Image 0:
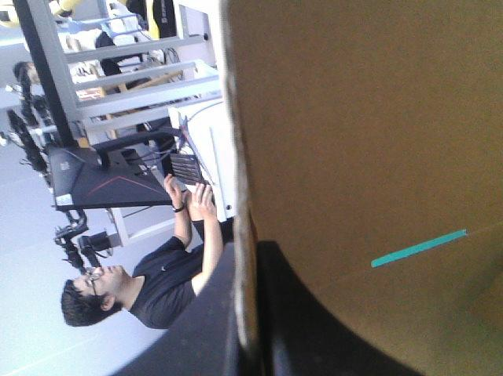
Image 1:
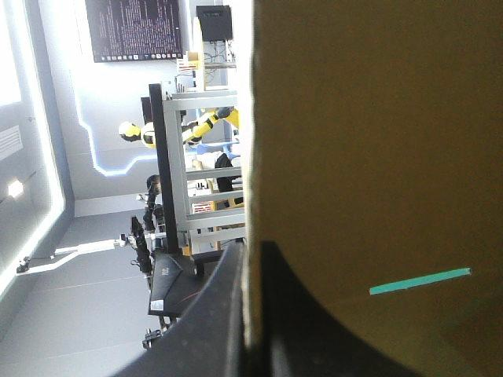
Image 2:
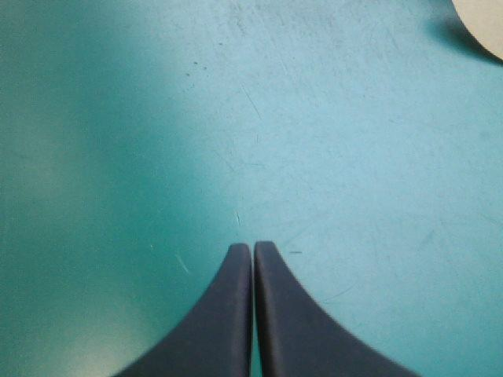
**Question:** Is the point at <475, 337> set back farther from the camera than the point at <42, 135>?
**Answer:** No.

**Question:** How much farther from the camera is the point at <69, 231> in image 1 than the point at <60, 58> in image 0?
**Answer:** 12.2 ft.

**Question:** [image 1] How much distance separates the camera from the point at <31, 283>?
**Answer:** Around 13.6 ft.

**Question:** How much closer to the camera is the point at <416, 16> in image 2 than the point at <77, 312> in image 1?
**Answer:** 11.2 ft.

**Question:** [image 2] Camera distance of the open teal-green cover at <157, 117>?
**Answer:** Around 1.0 ft.

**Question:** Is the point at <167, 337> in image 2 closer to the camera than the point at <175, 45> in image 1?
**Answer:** Yes.

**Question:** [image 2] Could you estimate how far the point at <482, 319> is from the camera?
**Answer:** Around 0.9 ft.

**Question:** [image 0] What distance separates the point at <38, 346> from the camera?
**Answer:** Around 7.8 ft.

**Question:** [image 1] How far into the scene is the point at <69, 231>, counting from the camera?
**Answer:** Around 17.3 ft.

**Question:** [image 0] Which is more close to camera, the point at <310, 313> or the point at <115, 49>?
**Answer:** The point at <310, 313>.

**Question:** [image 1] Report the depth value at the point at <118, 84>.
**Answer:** Around 17.9 ft.

